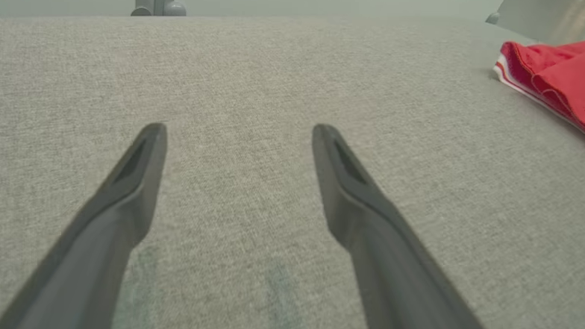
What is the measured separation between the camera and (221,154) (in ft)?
0.57

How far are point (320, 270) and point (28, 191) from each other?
117mm

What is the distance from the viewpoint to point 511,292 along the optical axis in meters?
0.17

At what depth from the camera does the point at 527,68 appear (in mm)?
326

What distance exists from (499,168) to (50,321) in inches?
9.37

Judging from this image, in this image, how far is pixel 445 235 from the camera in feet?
0.59

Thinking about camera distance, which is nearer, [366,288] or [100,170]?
[366,288]

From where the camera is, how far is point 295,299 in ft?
0.45

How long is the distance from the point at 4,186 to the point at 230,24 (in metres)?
0.23

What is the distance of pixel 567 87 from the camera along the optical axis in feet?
1.03

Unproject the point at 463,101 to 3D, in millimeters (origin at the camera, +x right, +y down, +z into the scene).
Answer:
(124, -47, 286)

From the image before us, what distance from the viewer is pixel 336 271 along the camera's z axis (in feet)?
0.49

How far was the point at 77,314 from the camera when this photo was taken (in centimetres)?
6.0

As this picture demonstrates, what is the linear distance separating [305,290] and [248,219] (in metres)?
0.03

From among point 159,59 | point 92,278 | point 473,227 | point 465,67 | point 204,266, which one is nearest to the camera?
point 92,278

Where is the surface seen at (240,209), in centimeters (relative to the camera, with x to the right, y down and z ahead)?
(-2.2, 1.8, 15.4)

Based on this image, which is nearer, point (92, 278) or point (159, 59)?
point (92, 278)

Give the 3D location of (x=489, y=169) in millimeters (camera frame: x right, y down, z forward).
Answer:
(110, 2, 229)

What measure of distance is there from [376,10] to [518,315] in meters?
0.81

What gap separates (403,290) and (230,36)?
255mm

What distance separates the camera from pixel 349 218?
3.35 inches

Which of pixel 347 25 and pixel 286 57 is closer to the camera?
pixel 286 57

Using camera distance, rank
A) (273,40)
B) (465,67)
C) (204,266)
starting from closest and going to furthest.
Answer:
(204,266), (273,40), (465,67)
